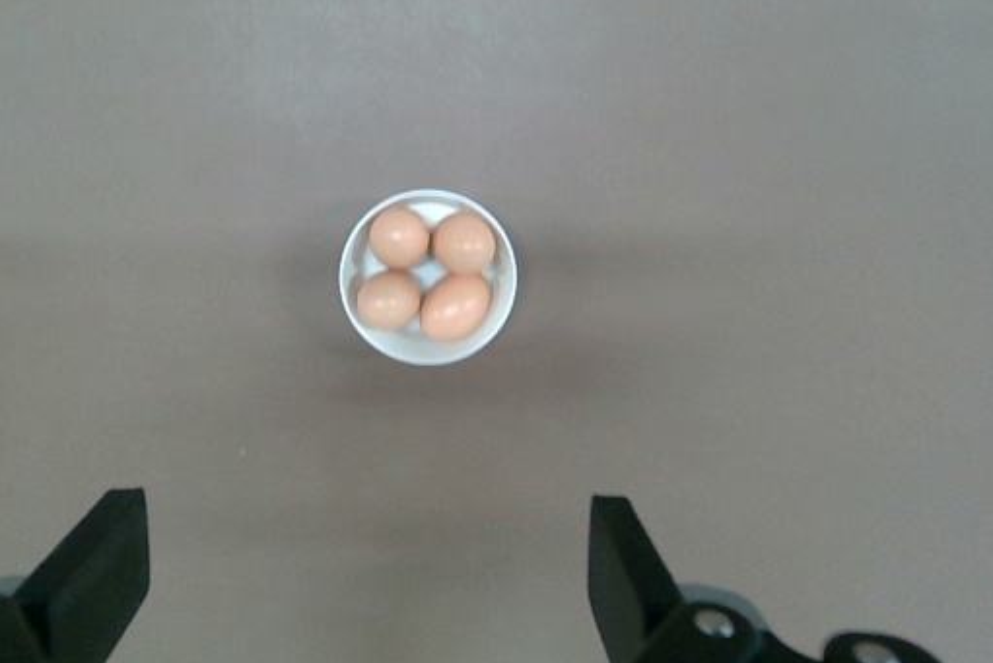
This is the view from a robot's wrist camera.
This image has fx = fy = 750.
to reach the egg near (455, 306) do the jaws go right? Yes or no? yes
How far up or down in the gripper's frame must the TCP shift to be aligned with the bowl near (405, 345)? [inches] 2.2 in down
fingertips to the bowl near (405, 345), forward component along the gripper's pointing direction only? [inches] 13.7 in
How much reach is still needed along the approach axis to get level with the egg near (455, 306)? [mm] 333 mm
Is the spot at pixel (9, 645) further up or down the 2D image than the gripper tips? down
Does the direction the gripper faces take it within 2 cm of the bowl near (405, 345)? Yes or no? no
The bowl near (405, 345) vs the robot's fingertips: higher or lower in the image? higher
